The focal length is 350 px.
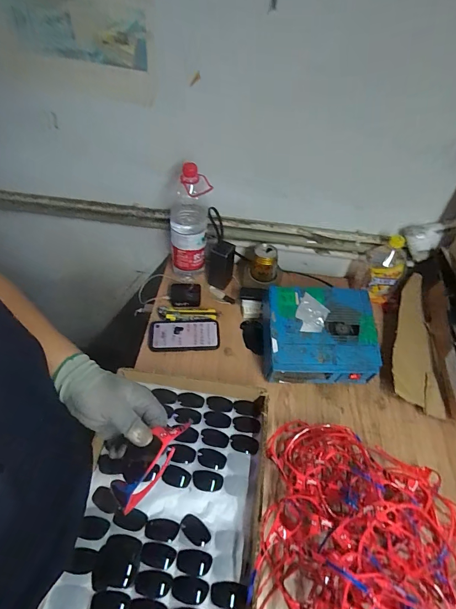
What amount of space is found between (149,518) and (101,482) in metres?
0.113

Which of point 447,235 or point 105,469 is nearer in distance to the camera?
point 105,469

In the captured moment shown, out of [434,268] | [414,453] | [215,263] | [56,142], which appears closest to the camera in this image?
[414,453]

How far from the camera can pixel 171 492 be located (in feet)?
2.025

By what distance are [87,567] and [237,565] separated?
235 millimetres

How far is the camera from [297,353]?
2.374 ft

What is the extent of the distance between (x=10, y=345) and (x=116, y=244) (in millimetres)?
668

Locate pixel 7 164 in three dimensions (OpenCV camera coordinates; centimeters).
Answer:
(-52.4, -33.3, 82.7)

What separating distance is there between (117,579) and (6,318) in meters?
0.450

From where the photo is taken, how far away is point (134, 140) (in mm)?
778

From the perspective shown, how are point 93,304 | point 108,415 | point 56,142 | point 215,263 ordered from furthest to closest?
point 93,304 → point 215,263 → point 56,142 → point 108,415

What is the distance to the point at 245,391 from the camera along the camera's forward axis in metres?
0.689

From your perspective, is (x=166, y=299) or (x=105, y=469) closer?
(x=105, y=469)

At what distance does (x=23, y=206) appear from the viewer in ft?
2.936

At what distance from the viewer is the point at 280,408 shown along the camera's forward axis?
2.489 feet

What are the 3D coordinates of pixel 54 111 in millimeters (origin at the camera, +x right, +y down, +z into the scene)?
(-360, -398, 720)

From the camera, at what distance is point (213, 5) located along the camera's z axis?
1.627ft

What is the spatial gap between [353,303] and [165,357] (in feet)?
1.458

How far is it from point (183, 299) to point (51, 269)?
0.478m

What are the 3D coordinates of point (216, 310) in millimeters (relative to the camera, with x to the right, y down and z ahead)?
(-29, 16, 888)

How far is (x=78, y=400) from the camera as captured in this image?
405mm

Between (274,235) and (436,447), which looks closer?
(436,447)

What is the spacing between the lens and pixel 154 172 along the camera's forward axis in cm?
84.2
